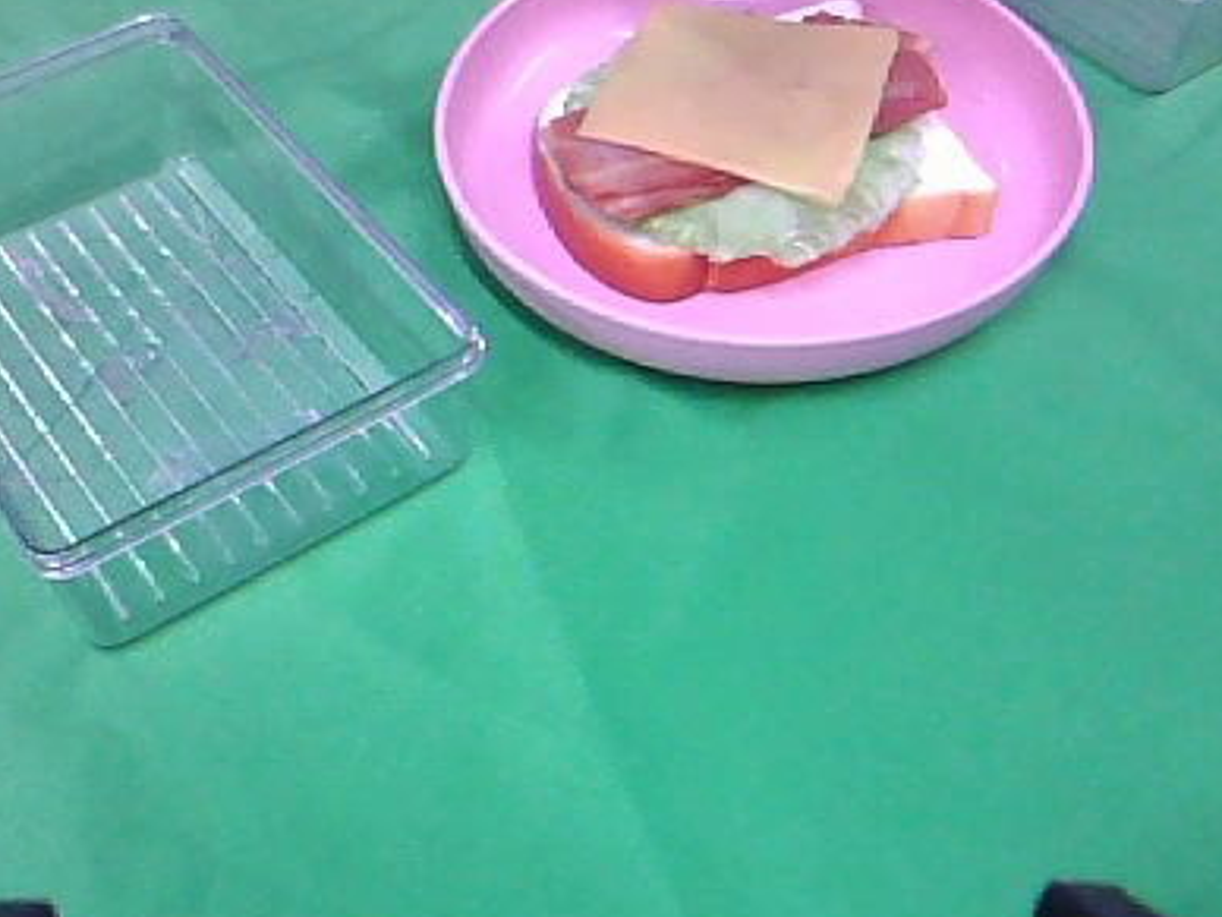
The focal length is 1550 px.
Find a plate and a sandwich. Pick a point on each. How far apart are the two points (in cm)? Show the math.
Plate: pixel (867, 313), depth ≈ 48.8 cm
Sandwich: pixel (748, 149), depth ≈ 49.3 cm
Gap in the image plane ≈ 6.4 cm
Depth gap = 49.3 − 48.8 = 0.5 cm
Distance = √(gap in the image plane² + depth gap²) = √(6.4² + 0.5²) = 6.4 cm
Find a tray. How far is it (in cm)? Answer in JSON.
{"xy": [187, 363], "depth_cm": 48.6}
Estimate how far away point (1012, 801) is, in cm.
39.4
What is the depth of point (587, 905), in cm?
37.8
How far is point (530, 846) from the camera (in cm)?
38.8
